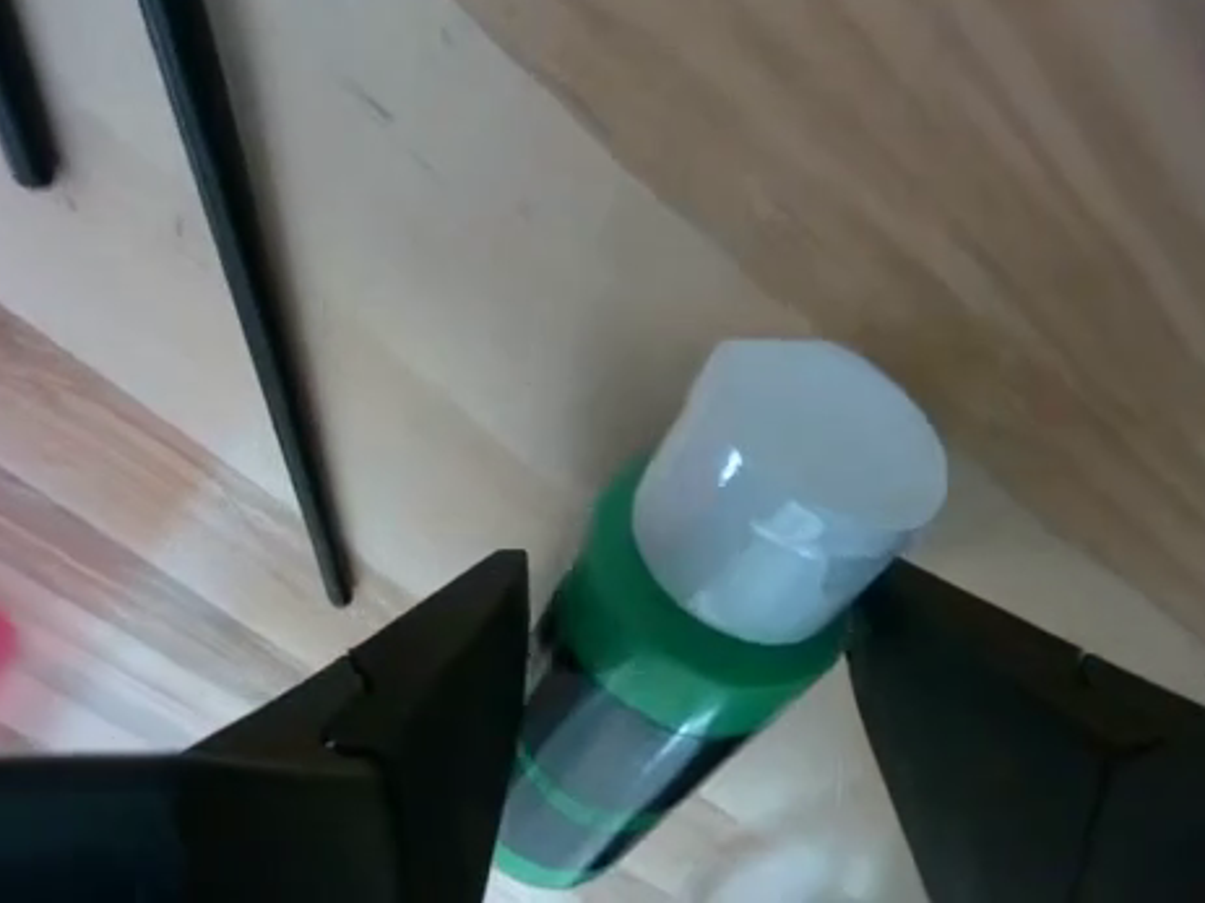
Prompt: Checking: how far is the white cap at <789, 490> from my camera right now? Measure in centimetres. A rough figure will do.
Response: About 8 centimetres

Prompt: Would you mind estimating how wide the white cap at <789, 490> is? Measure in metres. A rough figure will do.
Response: About 0.03 metres

